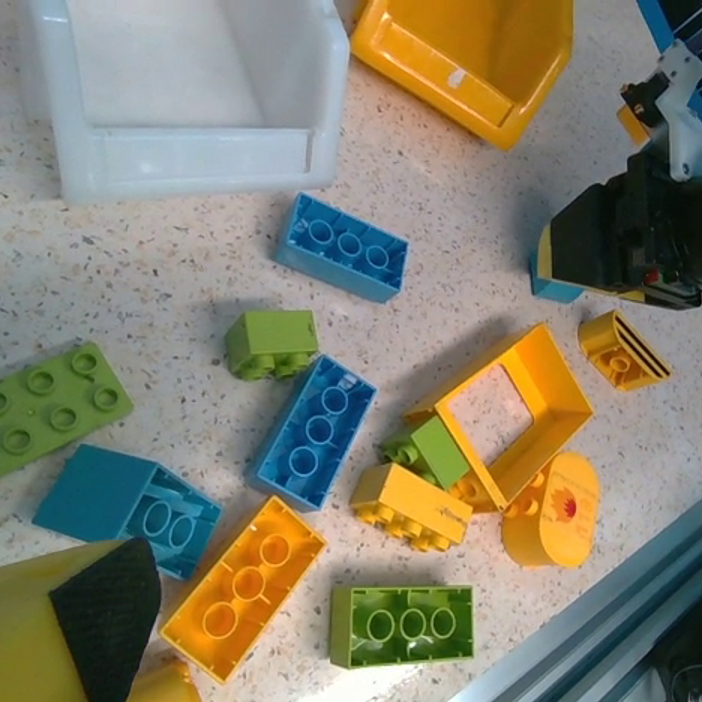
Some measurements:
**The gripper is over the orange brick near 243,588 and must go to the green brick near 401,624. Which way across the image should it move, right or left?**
right

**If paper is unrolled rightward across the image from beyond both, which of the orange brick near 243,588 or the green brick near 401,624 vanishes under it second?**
the green brick

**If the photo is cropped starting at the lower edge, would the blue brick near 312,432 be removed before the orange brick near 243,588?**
no

